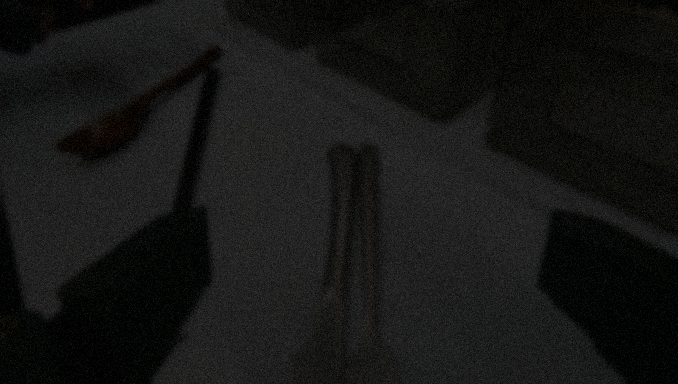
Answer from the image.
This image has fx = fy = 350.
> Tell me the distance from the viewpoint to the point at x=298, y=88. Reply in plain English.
Close to 30.0 centimeters.
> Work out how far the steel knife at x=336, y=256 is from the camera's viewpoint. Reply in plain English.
Around 17.7 centimeters.
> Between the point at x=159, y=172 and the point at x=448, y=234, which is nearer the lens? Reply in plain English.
The point at x=448, y=234 is in front.
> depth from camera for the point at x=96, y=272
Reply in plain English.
Depth: 5.8 centimeters.
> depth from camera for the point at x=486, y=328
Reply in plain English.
14.8 centimeters from the camera.
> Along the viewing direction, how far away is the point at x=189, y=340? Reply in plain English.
Somewhere near 15.9 centimeters.
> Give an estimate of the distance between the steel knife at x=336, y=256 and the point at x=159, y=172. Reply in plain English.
approx 15.0 centimeters
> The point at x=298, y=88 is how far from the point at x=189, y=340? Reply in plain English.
My estimate is 21.4 centimeters.
